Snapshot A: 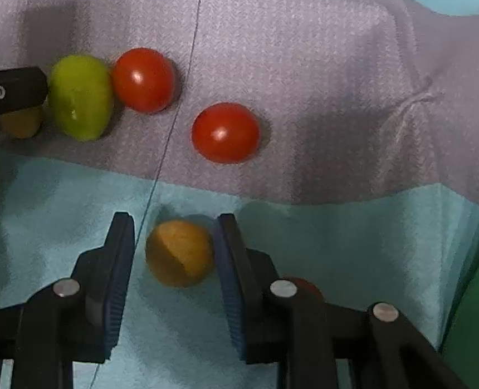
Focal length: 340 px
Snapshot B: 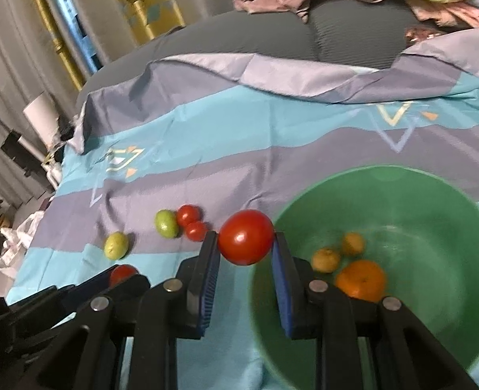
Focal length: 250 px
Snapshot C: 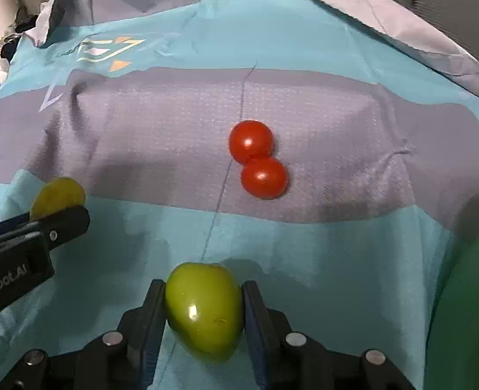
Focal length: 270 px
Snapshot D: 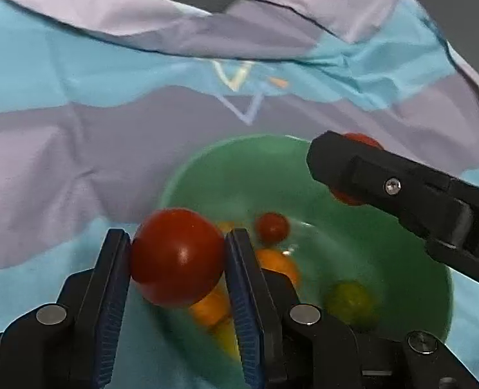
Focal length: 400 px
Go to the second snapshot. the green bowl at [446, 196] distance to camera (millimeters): 160
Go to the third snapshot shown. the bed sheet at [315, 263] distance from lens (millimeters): 148
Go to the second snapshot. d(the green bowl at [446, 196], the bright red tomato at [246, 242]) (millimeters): 189
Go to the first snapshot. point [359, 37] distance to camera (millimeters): 158
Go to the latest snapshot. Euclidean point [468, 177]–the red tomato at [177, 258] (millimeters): 561
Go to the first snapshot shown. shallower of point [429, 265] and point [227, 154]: point [429, 265]
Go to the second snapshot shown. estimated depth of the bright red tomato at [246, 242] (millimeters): 106
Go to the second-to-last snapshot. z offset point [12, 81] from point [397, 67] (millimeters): 71
